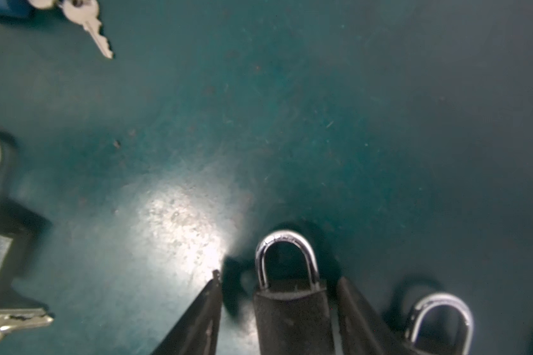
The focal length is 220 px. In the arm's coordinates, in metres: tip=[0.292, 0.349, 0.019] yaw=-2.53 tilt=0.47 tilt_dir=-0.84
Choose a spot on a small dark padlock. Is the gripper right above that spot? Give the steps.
Small dark padlock: pixel (293, 318)
Where the gripper would land: (277, 291)
Offset right in the picture ~ 0.007 m
Offset up in the picture ~ -0.006 m
Picture right, in the arm's axes = (cos(yaw), sin(yaw)) = (cos(-2.53), sin(-2.53)) = (-0.819, -0.574)
Picture up, in the arm's axes = (-sin(yaw), cos(yaw)) = (0.574, -0.819)
Move = offset right * picture right + offset up * picture up = 0.007 * (-0.819, -0.574) + (-0.006) * (0.574, -0.819) = (-0.009, 0.001) m
Target = tip + move = (0.292, 0.349) + (-0.009, 0.001) = (0.283, 0.350) m
Length of the move = sqrt((-0.009)**2 + 0.001**2) = 0.009 m
Lined up (within 0.02 m)? 0.009 < 0.02, so yes
